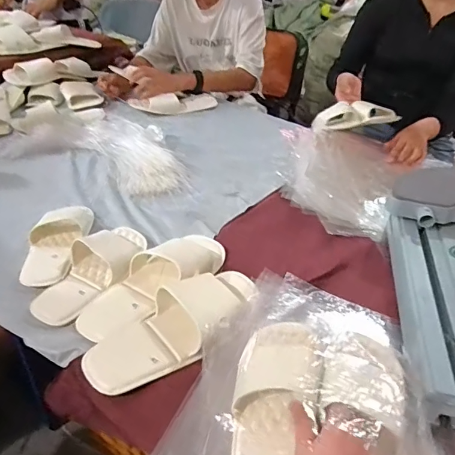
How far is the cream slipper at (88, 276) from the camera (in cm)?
73.1
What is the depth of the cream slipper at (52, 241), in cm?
78.7
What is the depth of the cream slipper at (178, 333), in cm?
62.3
